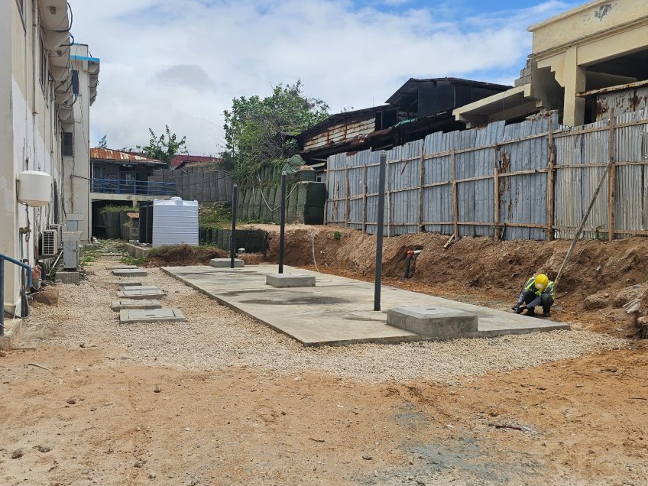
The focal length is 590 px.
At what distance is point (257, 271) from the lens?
15544mm

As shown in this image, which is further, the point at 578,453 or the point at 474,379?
the point at 474,379

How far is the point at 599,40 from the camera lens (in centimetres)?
1380

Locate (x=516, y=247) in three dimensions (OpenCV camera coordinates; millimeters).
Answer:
(3973, 86, 12090)

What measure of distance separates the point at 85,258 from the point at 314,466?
17896 mm

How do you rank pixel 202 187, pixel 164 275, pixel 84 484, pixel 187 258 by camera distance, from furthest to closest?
1. pixel 202 187
2. pixel 187 258
3. pixel 164 275
4. pixel 84 484

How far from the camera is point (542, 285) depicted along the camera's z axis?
8751mm

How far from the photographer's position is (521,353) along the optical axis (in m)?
6.44

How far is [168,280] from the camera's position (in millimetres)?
14165

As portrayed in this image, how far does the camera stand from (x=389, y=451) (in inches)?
145

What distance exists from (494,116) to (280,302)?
508 inches

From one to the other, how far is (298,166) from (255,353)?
19.0m

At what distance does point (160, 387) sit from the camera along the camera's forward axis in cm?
497

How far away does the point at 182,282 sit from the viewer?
13715mm

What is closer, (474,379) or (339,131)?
(474,379)

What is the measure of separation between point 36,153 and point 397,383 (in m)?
8.53

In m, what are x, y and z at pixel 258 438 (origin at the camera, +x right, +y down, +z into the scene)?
(-0.42, 1.27, 3.84)

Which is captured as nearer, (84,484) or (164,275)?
(84,484)

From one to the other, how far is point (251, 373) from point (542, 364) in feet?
9.81

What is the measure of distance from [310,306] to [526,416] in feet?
17.5

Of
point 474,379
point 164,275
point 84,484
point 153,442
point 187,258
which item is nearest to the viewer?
point 84,484

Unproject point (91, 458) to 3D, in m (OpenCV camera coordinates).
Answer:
(-1.36, 1.26, 3.49)

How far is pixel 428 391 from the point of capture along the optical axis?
16.2 feet
